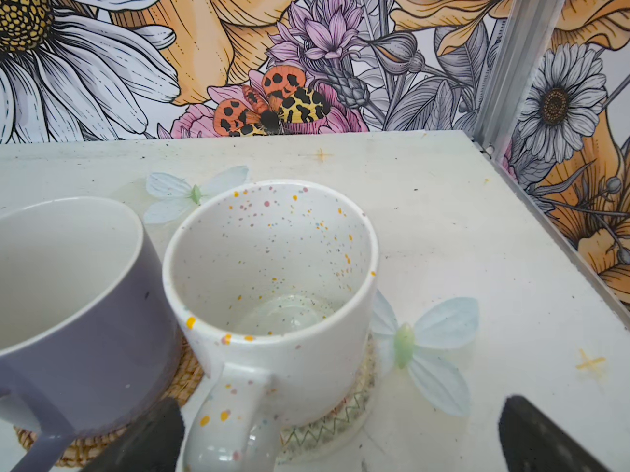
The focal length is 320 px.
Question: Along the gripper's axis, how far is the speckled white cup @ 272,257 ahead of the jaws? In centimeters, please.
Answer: 10.6

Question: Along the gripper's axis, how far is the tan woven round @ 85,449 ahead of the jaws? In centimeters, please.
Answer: 3.9

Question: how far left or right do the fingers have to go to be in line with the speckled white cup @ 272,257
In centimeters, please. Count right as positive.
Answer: -4.4

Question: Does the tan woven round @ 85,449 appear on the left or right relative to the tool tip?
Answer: left

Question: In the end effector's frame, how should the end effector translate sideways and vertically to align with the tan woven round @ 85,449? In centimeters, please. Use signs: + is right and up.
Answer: -13.5, -8.5

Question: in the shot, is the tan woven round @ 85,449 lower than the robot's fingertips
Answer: yes

